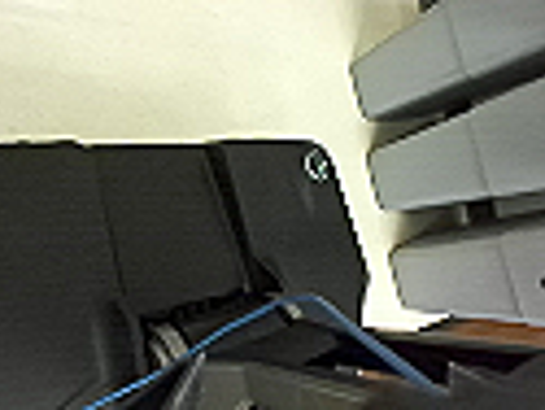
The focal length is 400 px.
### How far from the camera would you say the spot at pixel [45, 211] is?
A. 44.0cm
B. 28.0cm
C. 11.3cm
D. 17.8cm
A.

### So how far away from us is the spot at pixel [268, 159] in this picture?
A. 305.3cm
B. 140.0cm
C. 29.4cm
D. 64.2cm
D.

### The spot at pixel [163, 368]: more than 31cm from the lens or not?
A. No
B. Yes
B.

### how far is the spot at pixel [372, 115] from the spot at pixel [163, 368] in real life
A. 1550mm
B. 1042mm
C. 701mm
B.

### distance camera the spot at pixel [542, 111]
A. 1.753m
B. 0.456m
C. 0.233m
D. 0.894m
D.

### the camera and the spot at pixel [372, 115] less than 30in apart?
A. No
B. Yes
A.

